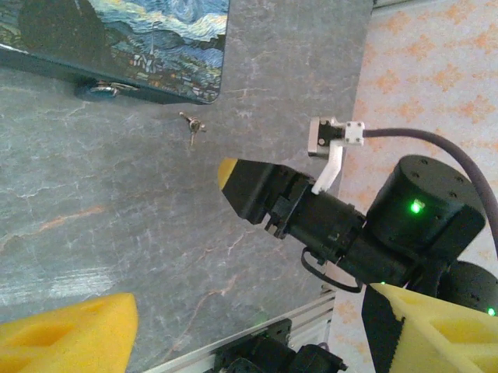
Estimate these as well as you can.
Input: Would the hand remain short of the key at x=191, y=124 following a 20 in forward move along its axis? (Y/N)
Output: N
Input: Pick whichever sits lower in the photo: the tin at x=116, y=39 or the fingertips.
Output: The fingertips
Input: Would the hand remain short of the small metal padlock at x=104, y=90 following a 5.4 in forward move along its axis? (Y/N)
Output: Y
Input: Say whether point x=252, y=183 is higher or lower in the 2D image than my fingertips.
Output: Higher
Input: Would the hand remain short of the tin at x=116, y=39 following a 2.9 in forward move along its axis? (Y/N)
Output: Y
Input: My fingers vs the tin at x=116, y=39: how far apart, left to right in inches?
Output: 3.6 in to the left
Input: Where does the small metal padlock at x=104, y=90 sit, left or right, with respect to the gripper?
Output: Left
